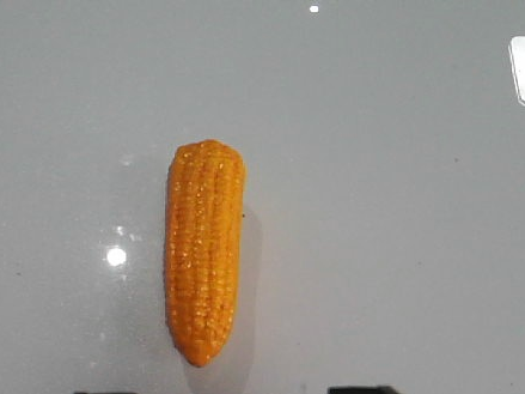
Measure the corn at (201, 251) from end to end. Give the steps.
Actual span ≈ 13.2 cm
Opposite edges: (193, 364), (209, 141)
Apparent span = √((209 - 193)² + (364 - 141)²) = 224 px
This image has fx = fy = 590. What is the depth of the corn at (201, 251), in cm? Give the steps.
Depth = focal length · actual span / apparent span = 590 · 13.2 / 224 = 34.8 cm
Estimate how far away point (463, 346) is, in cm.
32.7
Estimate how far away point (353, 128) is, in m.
0.407
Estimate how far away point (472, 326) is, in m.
0.333
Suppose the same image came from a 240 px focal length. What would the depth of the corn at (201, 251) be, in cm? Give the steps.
Depth = focal length · actual span / apparent span = 240 · 13.2 / 224 = 14.1 cm
